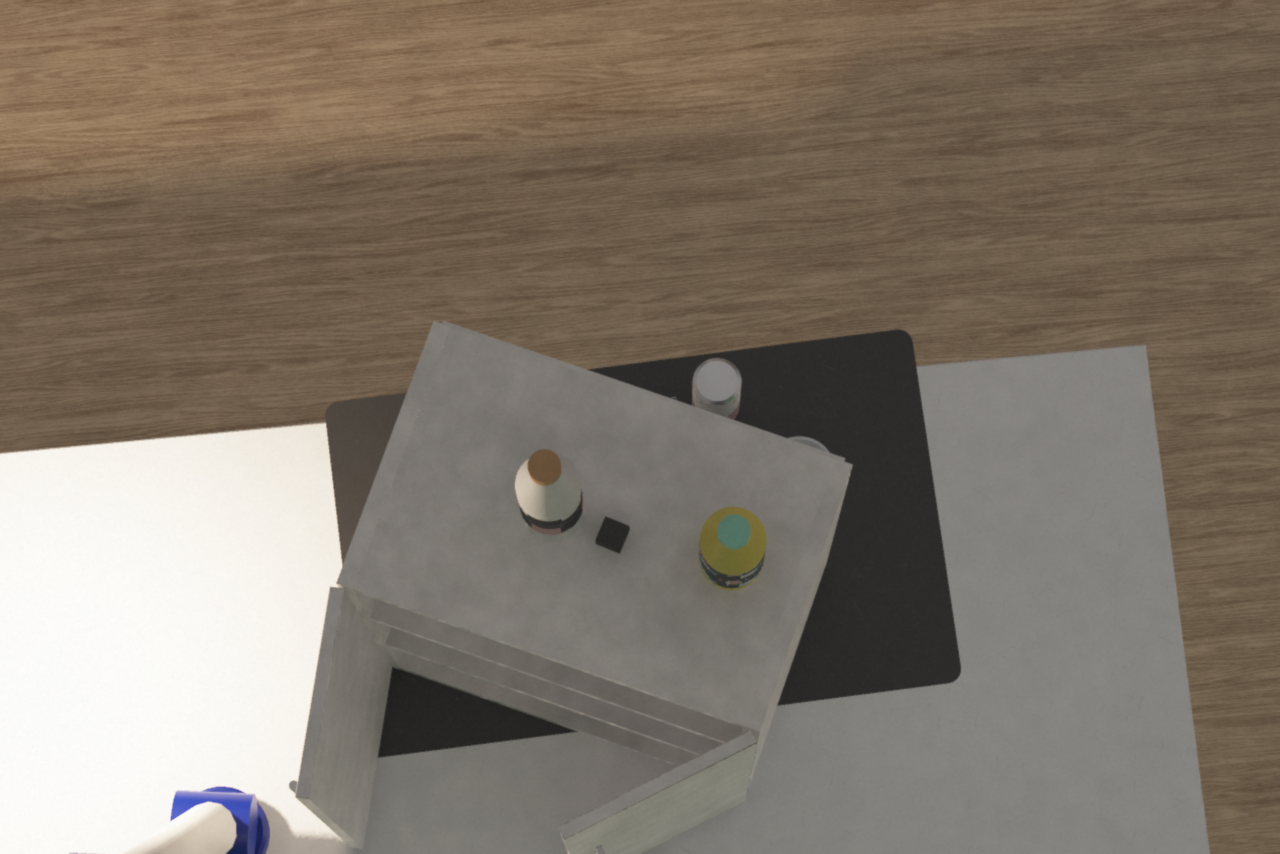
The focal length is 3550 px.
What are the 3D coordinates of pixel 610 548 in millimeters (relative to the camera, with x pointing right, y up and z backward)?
(-28, -115, -3353)

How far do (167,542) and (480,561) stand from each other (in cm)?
71.1

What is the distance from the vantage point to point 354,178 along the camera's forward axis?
4.683m

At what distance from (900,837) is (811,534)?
0.646 meters

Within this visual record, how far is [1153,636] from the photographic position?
3.935 meters

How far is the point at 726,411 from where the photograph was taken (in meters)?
3.900

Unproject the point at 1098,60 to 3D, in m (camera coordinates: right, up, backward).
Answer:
(0.608, 0.486, -4.706)

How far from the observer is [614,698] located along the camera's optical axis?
3527 millimetres

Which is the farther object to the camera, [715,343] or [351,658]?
[715,343]

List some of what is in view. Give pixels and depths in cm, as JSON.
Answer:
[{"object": "bottle", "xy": [732, 548], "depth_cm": 321.1}]

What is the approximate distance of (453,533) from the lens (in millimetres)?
3368

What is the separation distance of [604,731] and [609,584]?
0.576 metres

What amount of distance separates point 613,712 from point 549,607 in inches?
15.29

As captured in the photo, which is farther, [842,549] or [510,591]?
[842,549]

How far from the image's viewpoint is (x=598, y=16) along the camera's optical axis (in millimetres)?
4724

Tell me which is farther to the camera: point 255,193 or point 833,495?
point 255,193

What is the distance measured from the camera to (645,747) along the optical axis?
12.790 feet

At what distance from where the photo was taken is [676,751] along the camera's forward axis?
3.897 meters
